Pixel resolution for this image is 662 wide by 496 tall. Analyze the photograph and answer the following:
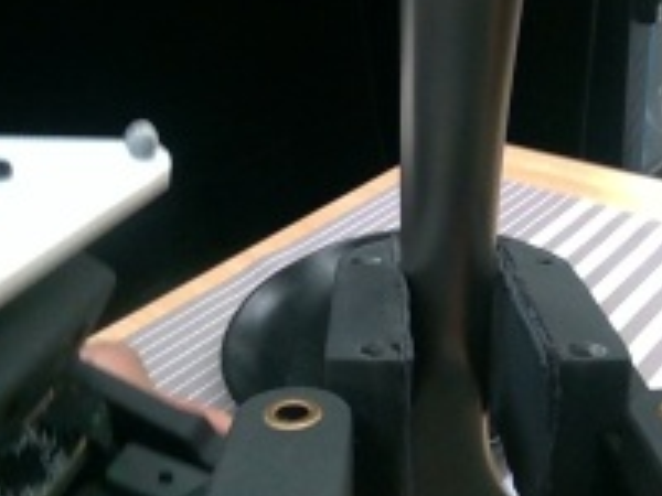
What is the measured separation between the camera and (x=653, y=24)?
1.49 meters

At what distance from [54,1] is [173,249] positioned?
18.05 inches

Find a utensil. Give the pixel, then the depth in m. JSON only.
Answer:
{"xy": [461, 193], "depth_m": 0.080}

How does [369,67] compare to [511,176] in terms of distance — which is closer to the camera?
[511,176]

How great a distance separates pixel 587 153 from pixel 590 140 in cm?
3.0

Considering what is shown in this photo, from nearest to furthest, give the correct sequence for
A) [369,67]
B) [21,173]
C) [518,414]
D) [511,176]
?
1. [518,414]
2. [21,173]
3. [511,176]
4. [369,67]

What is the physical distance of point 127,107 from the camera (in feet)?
3.92

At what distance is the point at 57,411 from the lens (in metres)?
0.14

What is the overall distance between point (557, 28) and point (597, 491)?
147.6 cm

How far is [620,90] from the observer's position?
4.768 ft

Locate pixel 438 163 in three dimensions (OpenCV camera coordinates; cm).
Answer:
(1.2, -0.9, 7.9)

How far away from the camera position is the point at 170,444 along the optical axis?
153 mm

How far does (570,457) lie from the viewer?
0.07 m

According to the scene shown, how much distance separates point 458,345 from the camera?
88mm

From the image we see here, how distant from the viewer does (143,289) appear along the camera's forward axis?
131.9 centimetres

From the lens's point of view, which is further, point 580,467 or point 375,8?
point 375,8

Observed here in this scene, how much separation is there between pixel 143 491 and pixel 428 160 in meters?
0.10

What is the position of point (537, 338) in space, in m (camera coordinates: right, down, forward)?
(0.022, 0.010, 0.076)
